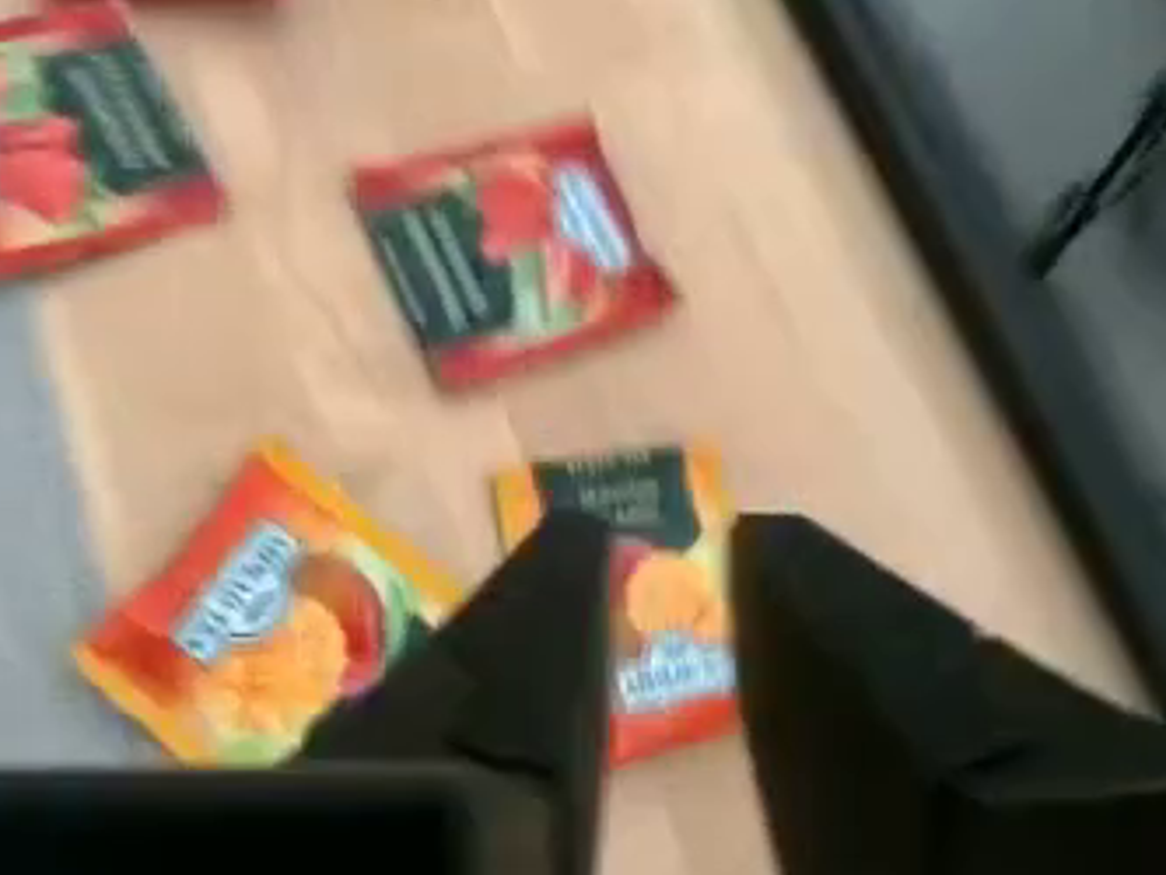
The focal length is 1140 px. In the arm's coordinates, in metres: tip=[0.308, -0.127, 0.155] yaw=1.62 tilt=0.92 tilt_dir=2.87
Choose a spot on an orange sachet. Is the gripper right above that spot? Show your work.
Orange sachet: at (639, 565)
Spot straight below the gripper: (327, 766)
Offset right in the image ~ 0.074 m
Offset up in the image ~ 0.053 m
Image right, in the arm's axes = (cos(yaw), sin(yaw)) = (cos(1.62), sin(1.62)) = (-0.049, 0.999)
Image up, in the arm's axes = (-sin(yaw), cos(yaw)) = (-0.999, -0.049)
Move = offset right * image right + offset up * image up = 0.074 * (-0.049, 0.999) + 0.053 * (-0.999, -0.049) = (-0.057, 0.071) m
Target = tip + move = (0.308, -0.127) + (-0.057, 0.071) = (0.251, -0.056) m
Distance to move = sqrt((-0.057)**2 + 0.071**2) = 0.091 m
Lined up (within 0.02 m)? 0.091 >= 0.02, so no
